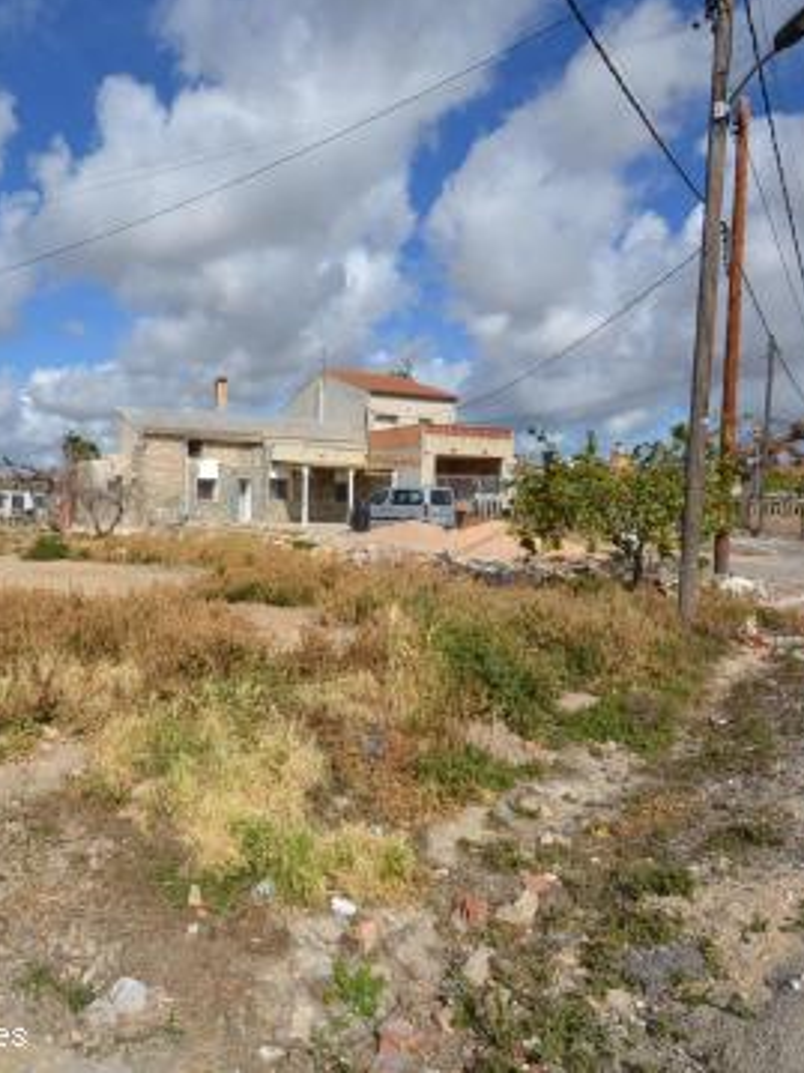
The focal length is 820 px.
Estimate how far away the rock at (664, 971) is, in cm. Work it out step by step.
Opposite edges: (622, 976), (705, 962)
Physical span ~ 33.6 cm
Apparent span = sqrt((705 - 622)**2 + (976 - 962)**2) = 84 px
Distance from the camera = focal length * physical span / apparent span = 820 * 33.6 / 84 = 328.0 cm
